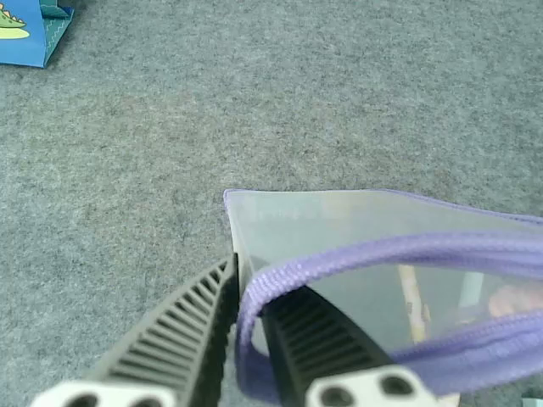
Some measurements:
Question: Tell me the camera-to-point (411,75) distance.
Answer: 36.3 cm

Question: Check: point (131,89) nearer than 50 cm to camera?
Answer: Yes

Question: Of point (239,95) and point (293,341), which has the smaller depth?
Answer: Point (293,341)

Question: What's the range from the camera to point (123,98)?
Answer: 34.5 cm

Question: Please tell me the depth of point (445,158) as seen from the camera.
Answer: 32.5 cm

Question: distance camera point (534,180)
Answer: 31.8 cm

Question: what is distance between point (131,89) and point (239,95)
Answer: 9.9 cm

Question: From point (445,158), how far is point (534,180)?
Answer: 7.3 cm

